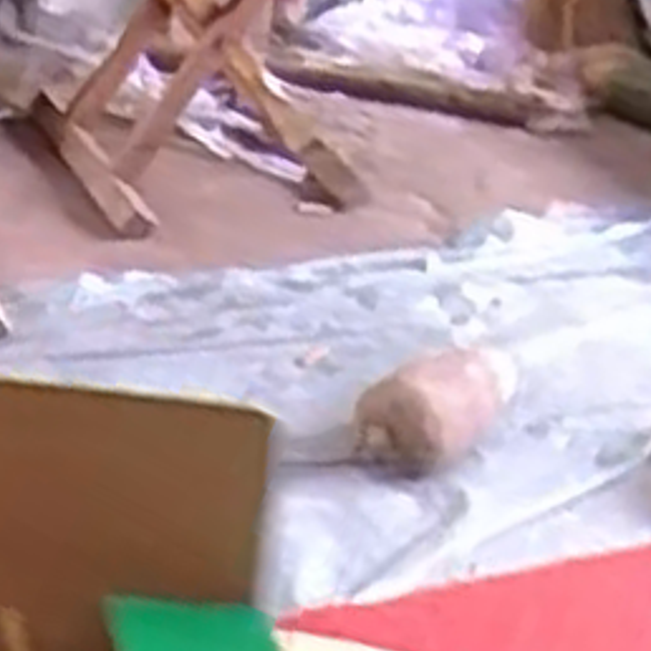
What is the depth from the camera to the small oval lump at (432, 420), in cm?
126.9
